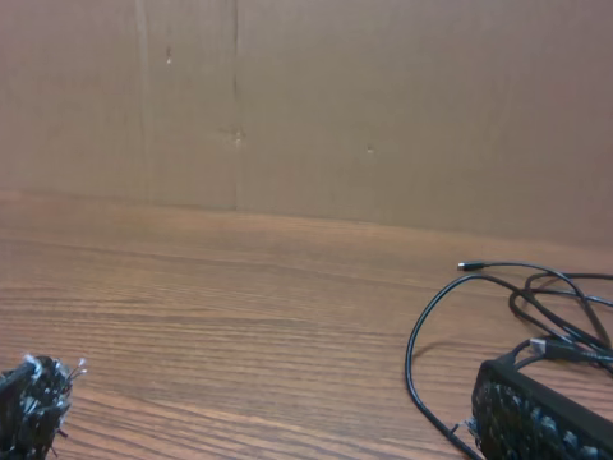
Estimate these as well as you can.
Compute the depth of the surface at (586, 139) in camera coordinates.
56.3 cm.
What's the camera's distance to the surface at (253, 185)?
63.4 cm.
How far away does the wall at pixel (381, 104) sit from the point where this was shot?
57.0 cm.
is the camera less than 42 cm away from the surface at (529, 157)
No.
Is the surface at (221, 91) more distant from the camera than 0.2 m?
Yes.
